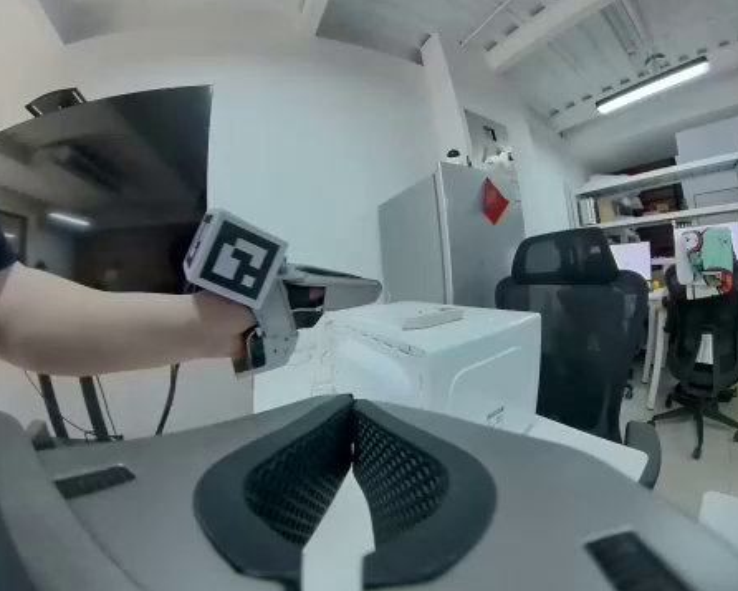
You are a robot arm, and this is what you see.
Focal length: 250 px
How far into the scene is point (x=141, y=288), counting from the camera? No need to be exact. 50 centimetres
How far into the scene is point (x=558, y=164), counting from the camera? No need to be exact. 230 centimetres
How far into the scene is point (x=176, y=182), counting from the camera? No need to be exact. 50 centimetres
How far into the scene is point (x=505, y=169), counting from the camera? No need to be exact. 151 centimetres
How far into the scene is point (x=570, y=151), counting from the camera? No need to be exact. 248 centimetres
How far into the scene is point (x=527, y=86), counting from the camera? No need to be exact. 181 centimetres
